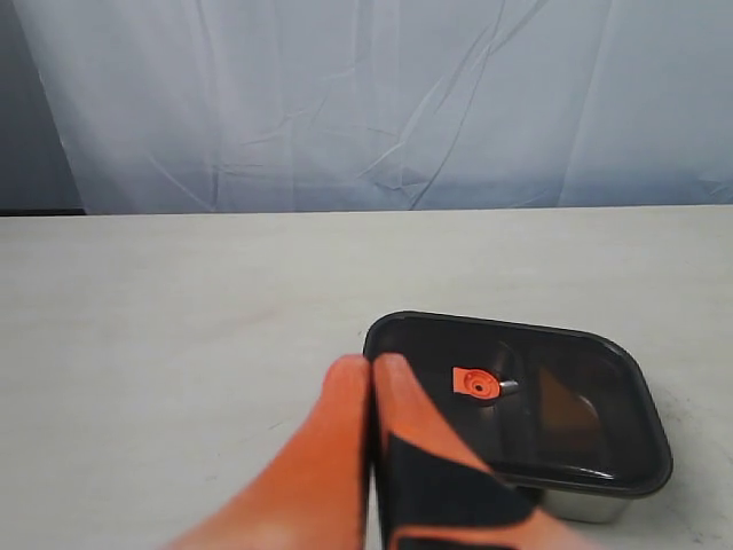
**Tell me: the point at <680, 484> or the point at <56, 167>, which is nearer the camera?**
The point at <680, 484>.

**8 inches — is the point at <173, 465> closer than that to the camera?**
Nope.

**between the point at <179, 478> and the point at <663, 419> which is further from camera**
The point at <663, 419>.

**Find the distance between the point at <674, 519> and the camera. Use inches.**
Approximately 16.9 inches.

